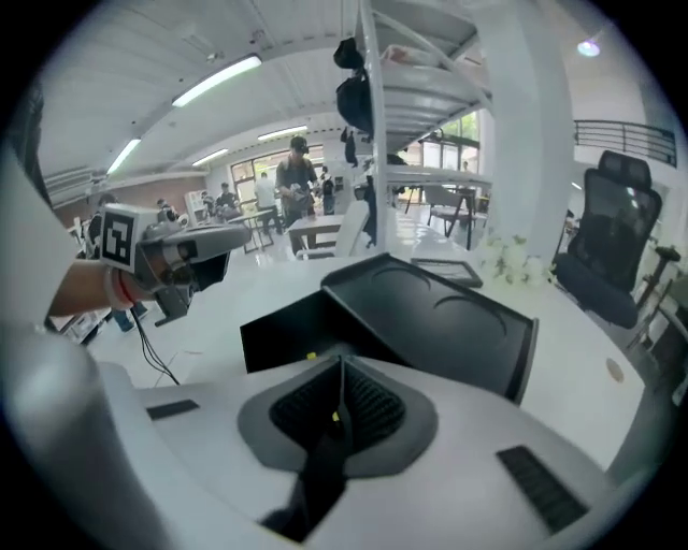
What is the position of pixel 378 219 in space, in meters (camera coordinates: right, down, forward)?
(0.114, -0.200, 0.553)

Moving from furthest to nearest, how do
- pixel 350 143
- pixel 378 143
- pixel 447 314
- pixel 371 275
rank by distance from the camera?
pixel 350 143, pixel 378 143, pixel 371 275, pixel 447 314

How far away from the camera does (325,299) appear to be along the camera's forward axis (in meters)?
0.227

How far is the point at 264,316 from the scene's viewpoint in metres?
0.188

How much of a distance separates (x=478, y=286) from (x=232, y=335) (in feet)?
1.644

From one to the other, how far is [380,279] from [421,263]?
0.215 m

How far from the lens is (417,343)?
0.435ft

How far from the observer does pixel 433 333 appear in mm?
139

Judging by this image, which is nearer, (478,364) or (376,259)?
(478,364)

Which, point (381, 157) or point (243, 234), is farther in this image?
point (381, 157)

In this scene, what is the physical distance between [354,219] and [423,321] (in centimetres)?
65.9

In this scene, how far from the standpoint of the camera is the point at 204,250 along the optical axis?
14.9cm

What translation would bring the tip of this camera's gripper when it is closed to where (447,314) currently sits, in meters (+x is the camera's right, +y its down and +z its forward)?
(0.117, -0.011, 0.052)

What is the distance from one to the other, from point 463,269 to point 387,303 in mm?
304

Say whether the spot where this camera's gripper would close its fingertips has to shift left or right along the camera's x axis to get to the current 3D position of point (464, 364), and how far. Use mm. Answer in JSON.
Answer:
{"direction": "right", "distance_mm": 104}

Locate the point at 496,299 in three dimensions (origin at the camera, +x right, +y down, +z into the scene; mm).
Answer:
(307, 49, 262)

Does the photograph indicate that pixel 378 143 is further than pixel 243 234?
Yes

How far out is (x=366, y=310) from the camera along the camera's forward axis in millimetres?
175

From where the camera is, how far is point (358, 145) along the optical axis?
1.084 meters

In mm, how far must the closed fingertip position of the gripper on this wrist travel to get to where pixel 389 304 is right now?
95

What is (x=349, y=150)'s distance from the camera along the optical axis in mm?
1047

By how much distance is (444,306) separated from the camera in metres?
0.168

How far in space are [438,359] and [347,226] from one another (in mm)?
782

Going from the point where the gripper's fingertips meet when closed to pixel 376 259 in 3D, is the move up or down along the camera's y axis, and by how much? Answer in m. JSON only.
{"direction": "up", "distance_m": 0.080}

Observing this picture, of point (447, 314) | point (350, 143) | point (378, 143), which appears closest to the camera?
point (447, 314)

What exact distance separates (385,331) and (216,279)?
24.8cm

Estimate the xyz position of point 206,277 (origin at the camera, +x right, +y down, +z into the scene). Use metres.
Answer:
(-0.208, 0.003, 0.196)
